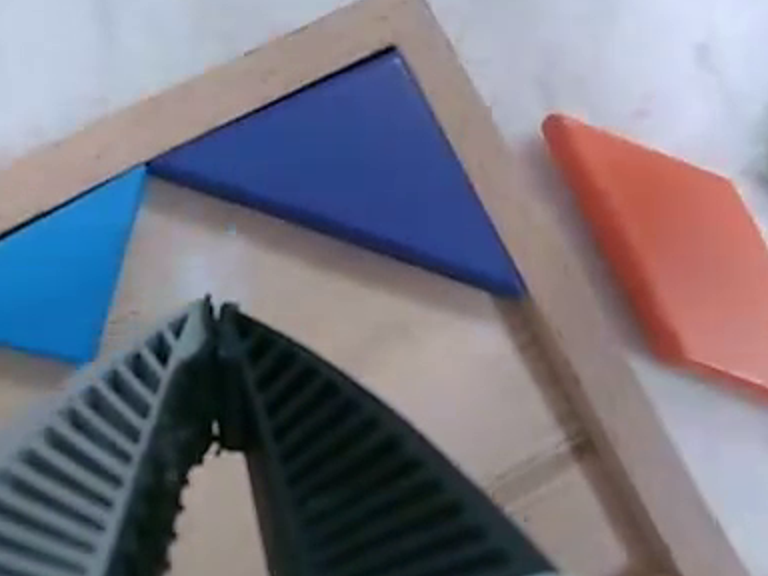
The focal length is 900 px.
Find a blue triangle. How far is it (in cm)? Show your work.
Pixel: (351, 159)
Edge pixels: (334, 235), (397, 52)
Size in pixels = sqrt((397 - 334)^2 + (235 - 52)^2) = 194 px
Actual size ≈ 3.3 cm
Distance from the camera = focal length * actual size / size in pixels = 900 * 3.3 / 194 = 15.3 cm
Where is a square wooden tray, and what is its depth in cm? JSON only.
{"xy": [523, 389], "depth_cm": 15.1}
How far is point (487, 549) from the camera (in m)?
0.085
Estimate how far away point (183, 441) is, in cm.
10.8
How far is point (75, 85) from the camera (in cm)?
15.7
